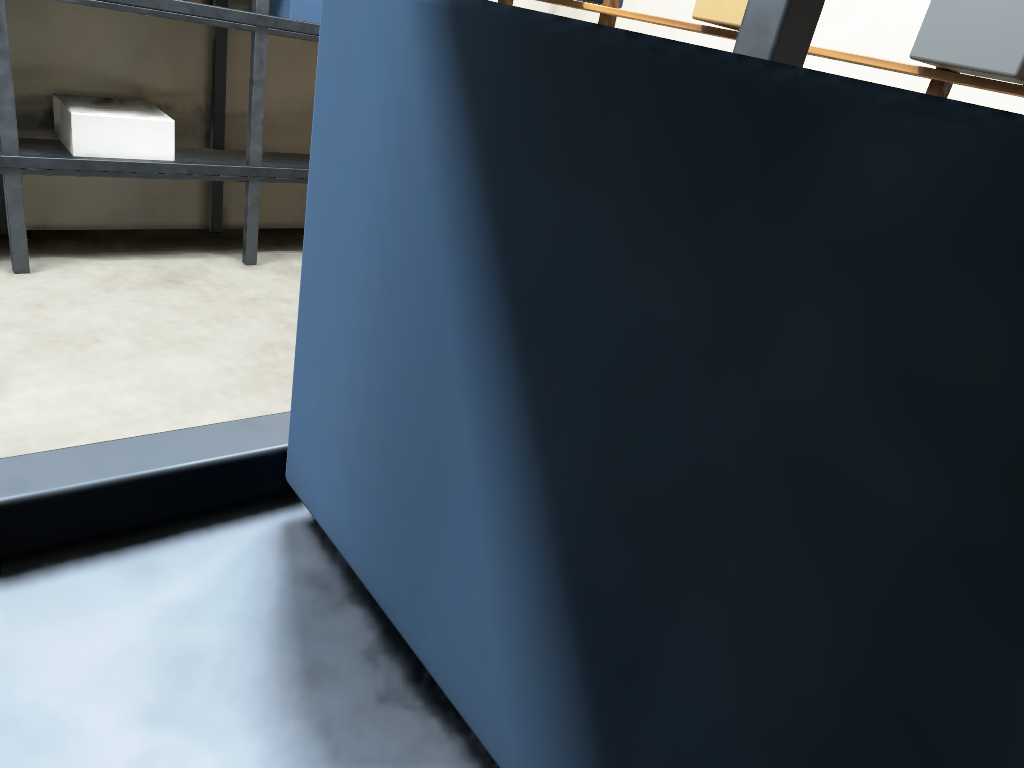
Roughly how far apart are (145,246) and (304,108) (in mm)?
966

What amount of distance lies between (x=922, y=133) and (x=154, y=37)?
11.415ft

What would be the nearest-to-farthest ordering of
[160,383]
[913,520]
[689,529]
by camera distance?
[913,520]
[689,529]
[160,383]

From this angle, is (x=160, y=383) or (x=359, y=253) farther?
(x=160, y=383)

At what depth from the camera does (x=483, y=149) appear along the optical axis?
245 mm

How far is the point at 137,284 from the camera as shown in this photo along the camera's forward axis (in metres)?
2.776

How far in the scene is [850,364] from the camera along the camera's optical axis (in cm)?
15.9

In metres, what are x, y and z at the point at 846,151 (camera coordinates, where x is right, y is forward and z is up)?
(0.068, 0.154, 0.047)

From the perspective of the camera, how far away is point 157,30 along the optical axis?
298.5cm

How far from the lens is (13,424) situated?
1889 millimetres

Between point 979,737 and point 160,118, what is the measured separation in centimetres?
323.1

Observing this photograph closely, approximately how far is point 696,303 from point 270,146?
143.23 inches

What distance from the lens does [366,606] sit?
1.249ft

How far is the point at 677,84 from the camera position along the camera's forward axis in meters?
0.183

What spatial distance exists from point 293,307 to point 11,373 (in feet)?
3.249

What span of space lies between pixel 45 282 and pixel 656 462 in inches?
117.24

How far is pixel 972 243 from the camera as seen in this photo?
13.8 cm

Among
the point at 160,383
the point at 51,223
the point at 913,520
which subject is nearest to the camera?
the point at 913,520

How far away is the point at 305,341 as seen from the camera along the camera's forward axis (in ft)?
1.231

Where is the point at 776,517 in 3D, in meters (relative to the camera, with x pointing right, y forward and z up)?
(0.062, 0.178, -0.032)

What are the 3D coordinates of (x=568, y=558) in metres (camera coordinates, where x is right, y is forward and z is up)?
(0.018, 0.239, -0.055)

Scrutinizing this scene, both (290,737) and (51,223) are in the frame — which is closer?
(290,737)

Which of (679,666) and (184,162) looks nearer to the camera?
(679,666)
